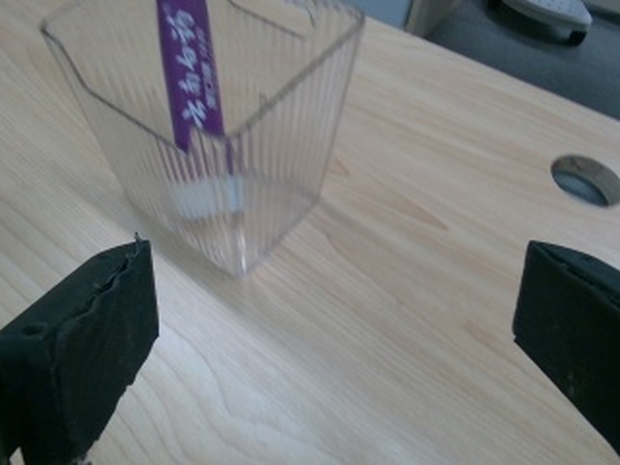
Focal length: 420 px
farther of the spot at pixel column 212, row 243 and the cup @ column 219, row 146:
the spot at pixel column 212, row 243
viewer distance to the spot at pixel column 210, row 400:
0.191 m
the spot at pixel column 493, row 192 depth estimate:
0.283 m
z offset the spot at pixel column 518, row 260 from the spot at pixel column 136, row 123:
0.082 m
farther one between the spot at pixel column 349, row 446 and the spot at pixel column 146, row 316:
the spot at pixel column 349, row 446
